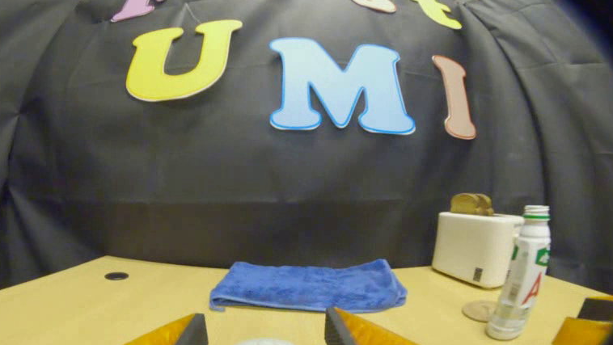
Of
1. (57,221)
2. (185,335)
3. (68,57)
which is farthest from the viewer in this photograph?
(68,57)

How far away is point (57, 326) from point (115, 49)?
0.928 m

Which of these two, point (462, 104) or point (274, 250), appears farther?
point (462, 104)

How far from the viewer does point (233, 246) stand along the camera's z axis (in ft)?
1.927

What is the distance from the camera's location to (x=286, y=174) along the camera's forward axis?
2.051 ft

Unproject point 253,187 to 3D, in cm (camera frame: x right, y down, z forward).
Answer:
(-12.7, 4.1, 61.1)

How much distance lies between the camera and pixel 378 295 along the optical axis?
0.404m

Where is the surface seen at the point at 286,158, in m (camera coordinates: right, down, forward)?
(-0.048, -0.039, 0.631)

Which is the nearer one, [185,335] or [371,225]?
[185,335]

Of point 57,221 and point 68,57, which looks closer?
point 57,221

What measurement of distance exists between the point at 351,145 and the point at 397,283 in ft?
1.283

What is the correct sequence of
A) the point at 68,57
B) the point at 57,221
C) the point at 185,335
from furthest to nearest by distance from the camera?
1. the point at 68,57
2. the point at 57,221
3. the point at 185,335

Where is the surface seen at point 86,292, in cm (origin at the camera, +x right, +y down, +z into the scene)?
(-41.1, 25.1, 30.5)

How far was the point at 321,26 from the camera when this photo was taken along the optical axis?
0.721 m

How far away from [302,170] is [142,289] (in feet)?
1.562

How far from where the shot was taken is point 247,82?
2.139 ft

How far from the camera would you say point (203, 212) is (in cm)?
58.6

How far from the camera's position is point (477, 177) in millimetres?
711

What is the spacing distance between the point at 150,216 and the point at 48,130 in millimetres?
557

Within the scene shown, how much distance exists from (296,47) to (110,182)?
2.266 ft

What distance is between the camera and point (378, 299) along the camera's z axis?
1.286ft

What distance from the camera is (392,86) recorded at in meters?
0.707

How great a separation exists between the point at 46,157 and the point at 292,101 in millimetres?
822
